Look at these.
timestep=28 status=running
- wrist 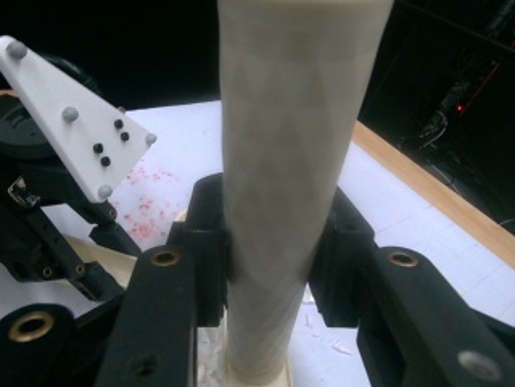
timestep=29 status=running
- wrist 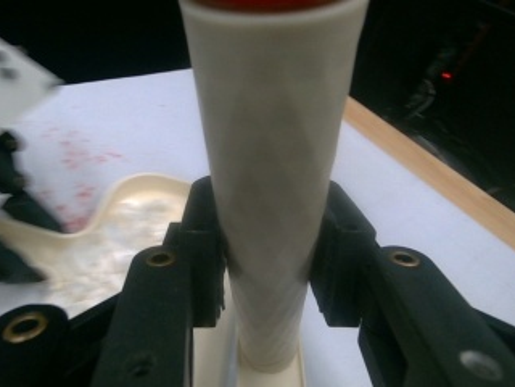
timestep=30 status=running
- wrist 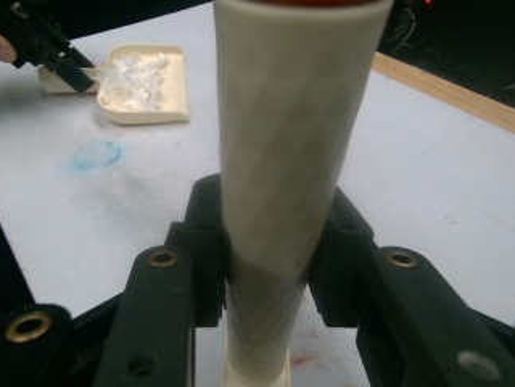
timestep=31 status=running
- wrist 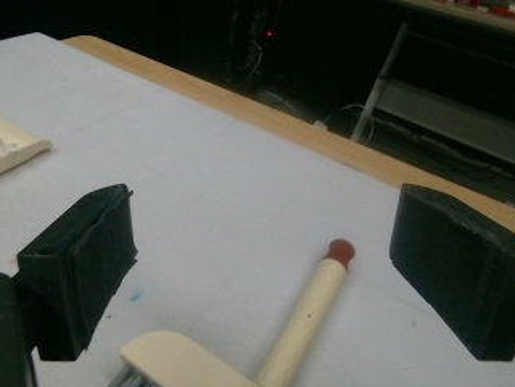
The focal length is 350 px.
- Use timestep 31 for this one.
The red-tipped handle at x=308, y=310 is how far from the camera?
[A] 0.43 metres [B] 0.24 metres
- B
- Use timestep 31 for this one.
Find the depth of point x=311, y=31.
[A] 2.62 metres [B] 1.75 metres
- B
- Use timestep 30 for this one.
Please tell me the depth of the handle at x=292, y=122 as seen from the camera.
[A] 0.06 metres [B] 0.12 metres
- A
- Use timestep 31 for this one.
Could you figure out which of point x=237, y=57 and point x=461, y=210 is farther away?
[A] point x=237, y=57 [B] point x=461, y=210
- A
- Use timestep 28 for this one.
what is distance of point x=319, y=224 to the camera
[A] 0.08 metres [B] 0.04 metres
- A
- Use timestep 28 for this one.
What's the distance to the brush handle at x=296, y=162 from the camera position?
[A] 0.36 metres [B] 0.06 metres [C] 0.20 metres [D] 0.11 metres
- B
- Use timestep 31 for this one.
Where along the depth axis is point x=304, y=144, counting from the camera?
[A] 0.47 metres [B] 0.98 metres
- A
